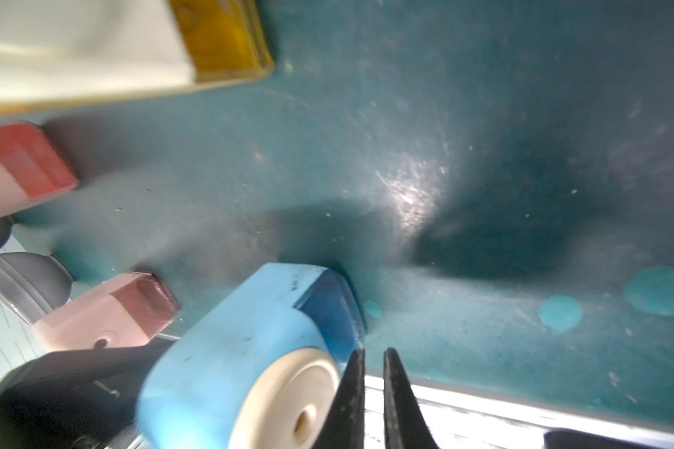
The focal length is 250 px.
the blue toy car at x=332, y=308 camera distance: 5 in.
required lateral move for the blue toy car at x=332, y=308: Left.
